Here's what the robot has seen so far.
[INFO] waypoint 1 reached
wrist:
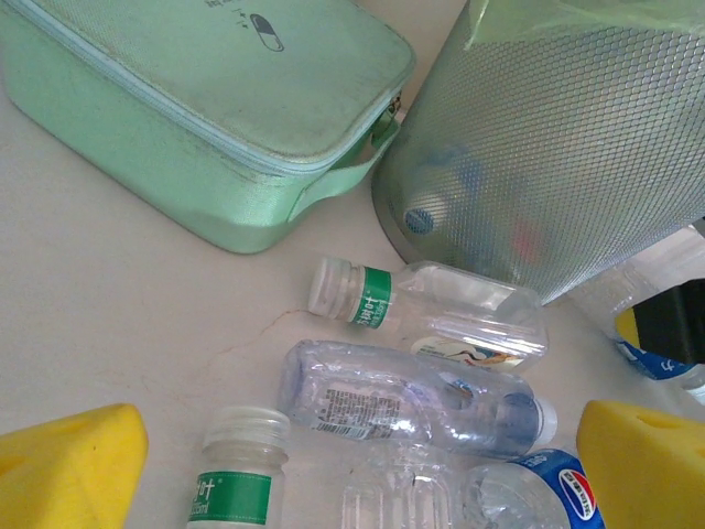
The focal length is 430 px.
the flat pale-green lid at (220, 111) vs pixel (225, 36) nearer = The flat pale-green lid at (220, 111)
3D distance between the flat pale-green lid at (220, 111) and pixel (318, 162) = 61 mm
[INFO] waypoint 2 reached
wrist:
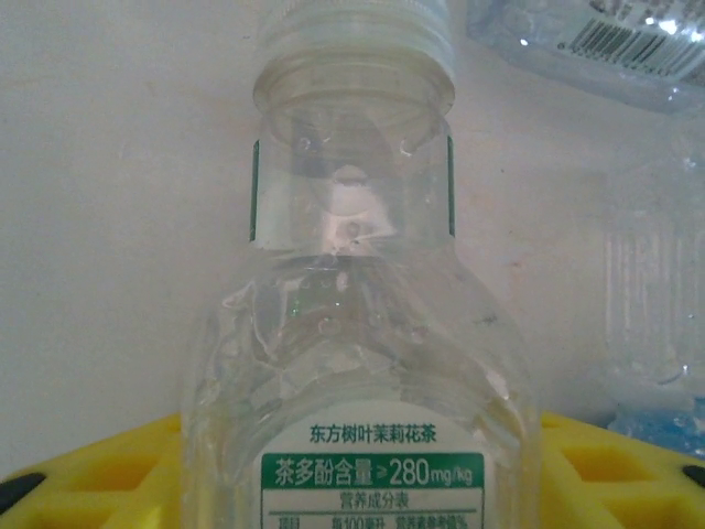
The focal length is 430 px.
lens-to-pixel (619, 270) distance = 127 mm
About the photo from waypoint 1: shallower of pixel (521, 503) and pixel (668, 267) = Pixel (521, 503)
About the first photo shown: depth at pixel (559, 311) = 421 mm
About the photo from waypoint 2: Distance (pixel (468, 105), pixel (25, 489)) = 127 mm
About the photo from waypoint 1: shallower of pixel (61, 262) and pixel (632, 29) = Pixel (632, 29)
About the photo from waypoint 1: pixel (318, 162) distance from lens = 254 mm
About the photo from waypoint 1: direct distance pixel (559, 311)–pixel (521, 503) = 239 mm
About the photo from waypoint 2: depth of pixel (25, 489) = 60 mm
